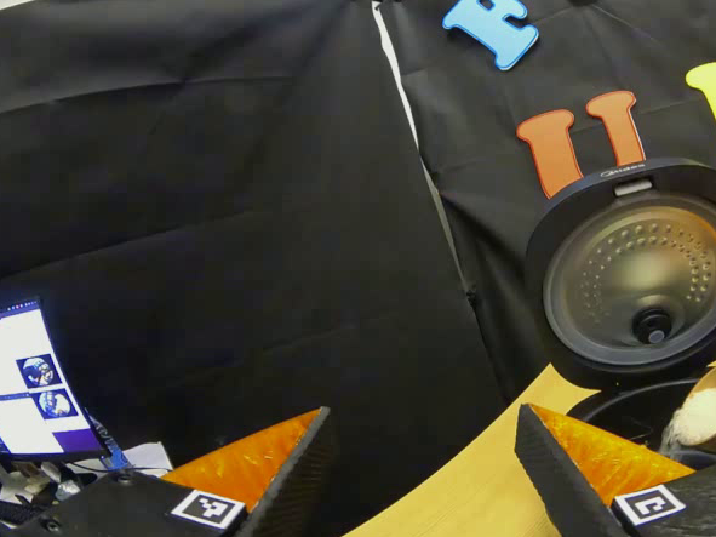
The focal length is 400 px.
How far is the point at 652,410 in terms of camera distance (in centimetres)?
28.4

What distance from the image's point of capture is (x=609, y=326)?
0.308 m

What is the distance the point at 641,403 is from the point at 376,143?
0.936 metres

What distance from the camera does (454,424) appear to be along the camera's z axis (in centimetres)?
104.2

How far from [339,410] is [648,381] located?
0.737 m

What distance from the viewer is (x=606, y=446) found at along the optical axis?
94 millimetres

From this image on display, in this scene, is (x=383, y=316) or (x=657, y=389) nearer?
(x=657, y=389)

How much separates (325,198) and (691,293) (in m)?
0.812

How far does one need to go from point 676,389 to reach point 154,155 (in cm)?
97.5

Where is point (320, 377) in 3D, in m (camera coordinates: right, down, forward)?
(-0.096, 0.293, 0.889)

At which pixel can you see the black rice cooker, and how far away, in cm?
(631, 411), 29.5 cm

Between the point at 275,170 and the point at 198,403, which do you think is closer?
the point at 198,403

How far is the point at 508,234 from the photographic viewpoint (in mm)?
931

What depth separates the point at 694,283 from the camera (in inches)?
9.64

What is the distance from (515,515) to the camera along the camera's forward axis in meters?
0.329

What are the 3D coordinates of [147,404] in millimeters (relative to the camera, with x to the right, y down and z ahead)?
(-468, 330, 699)

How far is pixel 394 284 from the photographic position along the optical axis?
100.3 cm

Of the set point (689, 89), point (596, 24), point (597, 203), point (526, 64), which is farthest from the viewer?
point (526, 64)

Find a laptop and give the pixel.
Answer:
(1,387)
